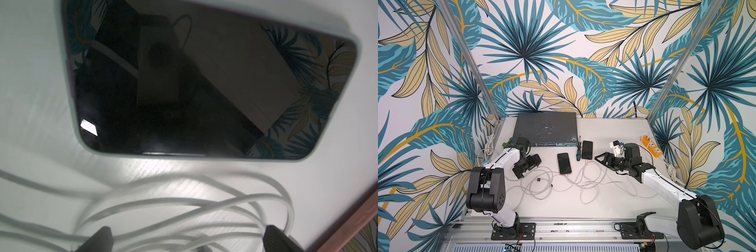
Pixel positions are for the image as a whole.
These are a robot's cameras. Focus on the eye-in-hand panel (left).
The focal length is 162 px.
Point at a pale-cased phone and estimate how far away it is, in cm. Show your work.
Location: (206, 78)
Edges: (68, 73), (346, 82)
Size in pixels = sqrt((346 - 68)^2 + (82 - 73)^2) = 278 px
Actual size: about 15.9 cm
Depth = focal length * actual size / size in pixels = 162 * 15.9 / 278 = 9.3 cm
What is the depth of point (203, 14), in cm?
7.4
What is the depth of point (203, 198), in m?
0.123
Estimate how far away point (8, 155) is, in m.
0.090
